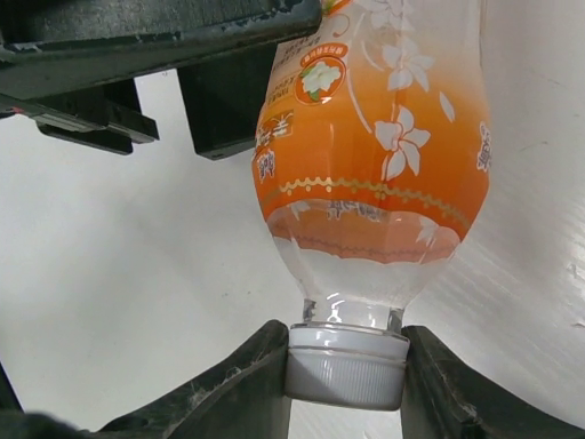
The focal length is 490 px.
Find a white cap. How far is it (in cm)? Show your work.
Position in the image: (345, 359)
Edge pixels: (288, 358), (404, 374)
Size in the image = sqrt((404 - 288)^2 + (374 - 358)^2) = 117 px
Real size ≈ 2.8 cm
Distance = focal length * real size / size in the image = 490 * 2.8 / 117 = 11.7 cm
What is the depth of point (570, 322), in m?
0.201
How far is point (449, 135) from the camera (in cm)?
11.5
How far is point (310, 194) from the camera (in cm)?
11.6
